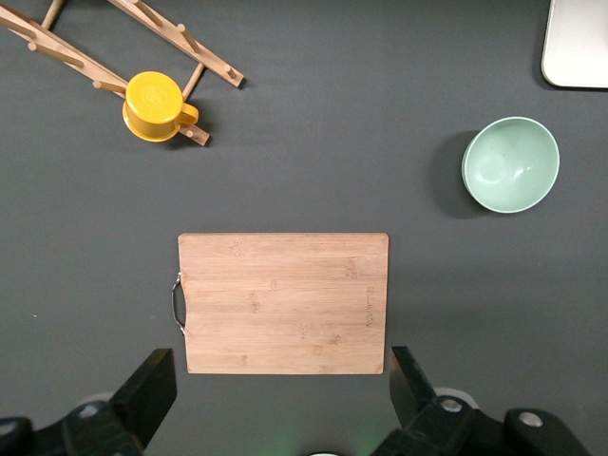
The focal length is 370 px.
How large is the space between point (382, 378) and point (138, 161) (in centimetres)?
53.9

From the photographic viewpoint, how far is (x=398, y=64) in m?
0.548

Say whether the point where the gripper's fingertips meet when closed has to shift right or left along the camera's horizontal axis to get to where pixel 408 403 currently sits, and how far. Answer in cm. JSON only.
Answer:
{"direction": "right", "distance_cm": 4.4}

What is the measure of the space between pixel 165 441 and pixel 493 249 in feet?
2.159

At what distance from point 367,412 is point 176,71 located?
0.641 meters

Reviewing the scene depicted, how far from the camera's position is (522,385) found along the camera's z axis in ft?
2.071

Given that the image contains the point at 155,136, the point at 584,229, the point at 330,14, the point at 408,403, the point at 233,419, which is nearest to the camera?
the point at 408,403

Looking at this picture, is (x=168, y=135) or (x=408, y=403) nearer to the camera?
(x=408, y=403)

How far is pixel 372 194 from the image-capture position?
0.579 meters

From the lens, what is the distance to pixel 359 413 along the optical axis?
2.106 feet

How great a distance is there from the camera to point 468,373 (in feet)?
2.060

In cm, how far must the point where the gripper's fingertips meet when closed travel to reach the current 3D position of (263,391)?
52.4

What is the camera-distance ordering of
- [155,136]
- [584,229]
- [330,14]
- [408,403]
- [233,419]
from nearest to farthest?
[408,403], [155,136], [330,14], [584,229], [233,419]

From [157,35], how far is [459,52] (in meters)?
0.450

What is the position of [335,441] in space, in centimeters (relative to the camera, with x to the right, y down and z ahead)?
(5.1, 37.3, 65.1)

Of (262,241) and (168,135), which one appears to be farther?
(262,241)

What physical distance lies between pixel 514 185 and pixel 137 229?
59.6cm

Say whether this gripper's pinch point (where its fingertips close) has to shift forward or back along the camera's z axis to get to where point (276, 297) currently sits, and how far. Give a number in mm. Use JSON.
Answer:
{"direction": "forward", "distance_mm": 435}

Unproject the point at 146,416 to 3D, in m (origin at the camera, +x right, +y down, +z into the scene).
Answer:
(-0.054, 0.062, 0.123)

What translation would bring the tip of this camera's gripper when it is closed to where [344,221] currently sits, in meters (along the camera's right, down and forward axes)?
(0.070, -0.078, 0.423)

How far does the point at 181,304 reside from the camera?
2.009ft

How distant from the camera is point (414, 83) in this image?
55.2 centimetres

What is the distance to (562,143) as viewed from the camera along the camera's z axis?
1.853 feet

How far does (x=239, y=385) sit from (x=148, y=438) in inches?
21.68

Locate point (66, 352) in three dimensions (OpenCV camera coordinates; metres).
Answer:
(-0.415, 0.208, 0.629)

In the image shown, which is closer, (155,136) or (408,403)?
(408,403)

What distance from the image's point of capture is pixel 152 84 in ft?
1.493
